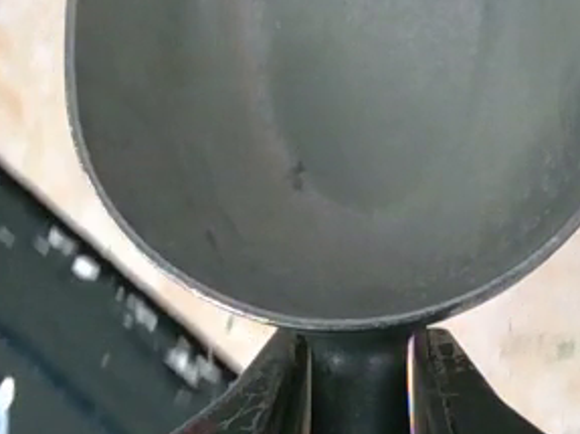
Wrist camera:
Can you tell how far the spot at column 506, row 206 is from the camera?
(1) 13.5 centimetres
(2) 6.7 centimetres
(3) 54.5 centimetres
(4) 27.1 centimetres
(1)
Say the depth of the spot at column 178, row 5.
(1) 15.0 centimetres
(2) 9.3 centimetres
(1)
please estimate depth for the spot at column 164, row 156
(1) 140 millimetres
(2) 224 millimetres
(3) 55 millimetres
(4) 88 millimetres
(1)
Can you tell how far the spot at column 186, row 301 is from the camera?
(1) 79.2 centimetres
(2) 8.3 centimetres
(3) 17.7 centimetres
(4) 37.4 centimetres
(4)
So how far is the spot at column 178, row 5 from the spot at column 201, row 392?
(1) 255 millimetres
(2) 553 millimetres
(1)
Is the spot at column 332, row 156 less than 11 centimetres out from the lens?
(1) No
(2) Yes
(1)
